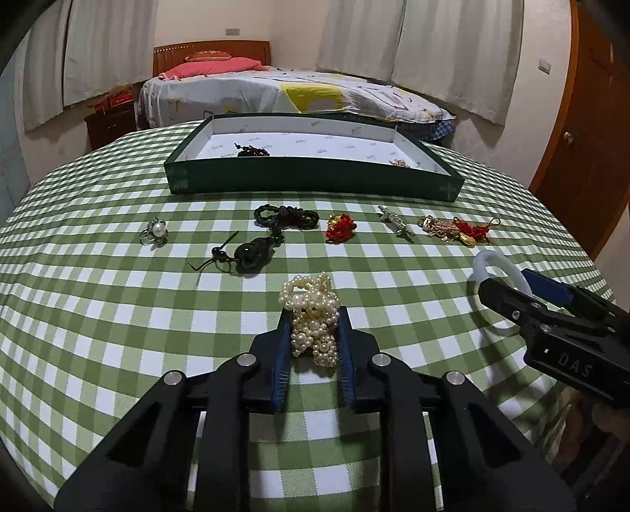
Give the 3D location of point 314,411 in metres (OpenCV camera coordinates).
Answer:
(-0.001, 0.074, 0.096)

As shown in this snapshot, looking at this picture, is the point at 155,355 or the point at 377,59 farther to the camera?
the point at 377,59

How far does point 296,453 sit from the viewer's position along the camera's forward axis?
0.263 feet

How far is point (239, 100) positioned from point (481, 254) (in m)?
0.728

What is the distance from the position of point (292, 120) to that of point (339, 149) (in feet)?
0.342

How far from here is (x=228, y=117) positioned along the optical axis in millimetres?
339

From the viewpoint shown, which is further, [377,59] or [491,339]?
[377,59]

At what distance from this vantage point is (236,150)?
298mm

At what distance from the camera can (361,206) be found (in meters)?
0.227

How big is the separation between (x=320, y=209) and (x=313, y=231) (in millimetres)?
32

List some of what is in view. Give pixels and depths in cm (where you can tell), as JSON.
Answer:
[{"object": "dark bracelet", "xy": [252, 151]}, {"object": "dark green tray", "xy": [315, 182], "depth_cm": 23.0}]

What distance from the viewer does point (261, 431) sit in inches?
3.38

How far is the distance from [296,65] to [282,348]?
9.341 ft

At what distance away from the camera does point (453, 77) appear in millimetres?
1095

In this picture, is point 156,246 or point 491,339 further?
point 156,246

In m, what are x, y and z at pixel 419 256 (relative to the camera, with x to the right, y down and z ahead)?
(0.085, 0.002, 0.186)

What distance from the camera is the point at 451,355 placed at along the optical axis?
0.123m

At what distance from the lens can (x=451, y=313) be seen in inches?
5.78
